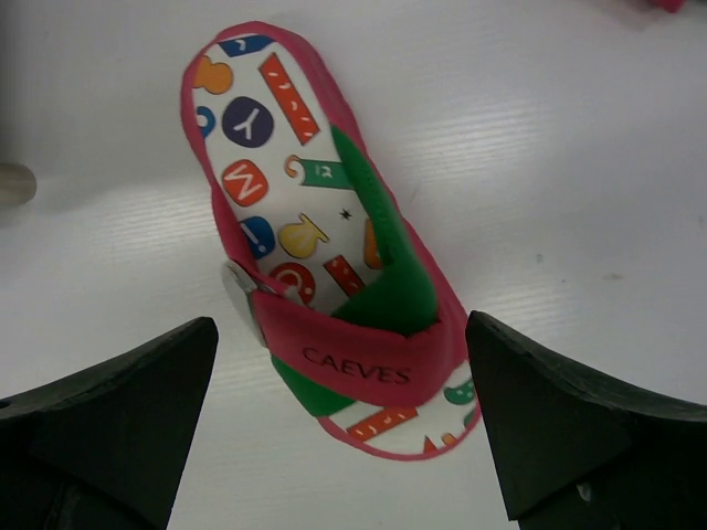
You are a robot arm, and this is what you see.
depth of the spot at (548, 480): 88mm
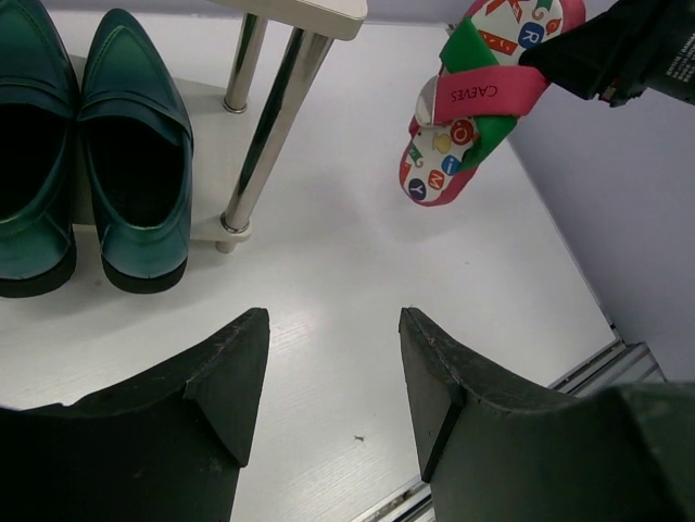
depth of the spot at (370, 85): 721mm
